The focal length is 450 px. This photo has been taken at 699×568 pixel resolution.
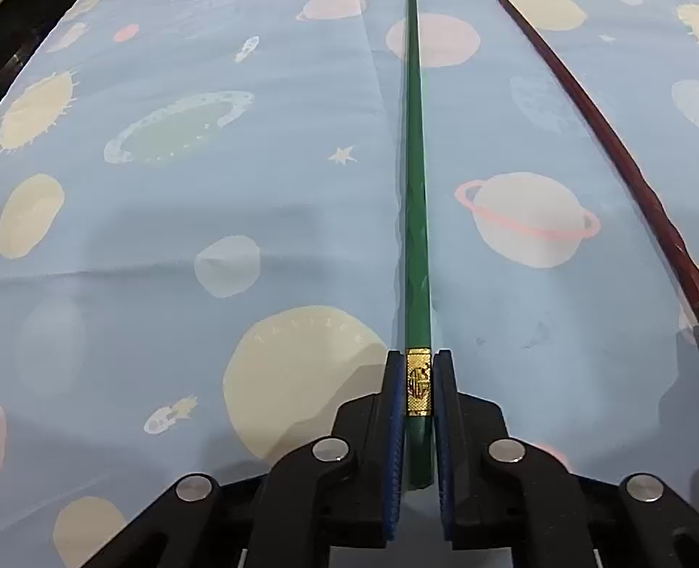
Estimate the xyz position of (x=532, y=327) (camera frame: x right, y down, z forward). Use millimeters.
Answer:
(57, 14, 131)

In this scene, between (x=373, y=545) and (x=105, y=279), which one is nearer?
(x=373, y=545)

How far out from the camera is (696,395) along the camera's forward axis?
11.2 centimetres

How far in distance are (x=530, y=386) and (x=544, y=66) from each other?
0.15 meters

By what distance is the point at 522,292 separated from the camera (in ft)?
0.45

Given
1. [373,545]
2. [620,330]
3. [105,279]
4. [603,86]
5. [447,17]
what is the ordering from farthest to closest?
[447,17], [603,86], [105,279], [620,330], [373,545]

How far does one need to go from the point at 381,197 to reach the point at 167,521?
12.6 centimetres

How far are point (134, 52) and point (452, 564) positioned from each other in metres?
0.29

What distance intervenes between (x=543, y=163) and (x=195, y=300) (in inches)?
5.45

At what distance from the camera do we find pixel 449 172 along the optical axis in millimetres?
159

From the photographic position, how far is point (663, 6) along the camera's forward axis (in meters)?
0.21

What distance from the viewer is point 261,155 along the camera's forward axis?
17.1 cm

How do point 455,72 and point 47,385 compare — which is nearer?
point 47,385

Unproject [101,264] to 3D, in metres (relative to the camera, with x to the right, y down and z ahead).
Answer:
(-0.099, -0.006, 0.157)

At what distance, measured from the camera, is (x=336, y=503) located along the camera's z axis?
7.1cm

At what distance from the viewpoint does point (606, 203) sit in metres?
0.15

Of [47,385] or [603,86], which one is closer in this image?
[47,385]

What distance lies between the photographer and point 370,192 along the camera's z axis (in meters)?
0.16

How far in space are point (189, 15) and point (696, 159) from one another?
297 millimetres

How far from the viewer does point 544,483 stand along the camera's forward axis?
6.4 cm

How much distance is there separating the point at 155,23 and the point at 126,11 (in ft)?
0.17

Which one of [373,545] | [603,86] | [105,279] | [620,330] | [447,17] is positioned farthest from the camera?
[447,17]

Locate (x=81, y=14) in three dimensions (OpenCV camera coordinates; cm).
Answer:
(-22.9, -20.6, 26.5)
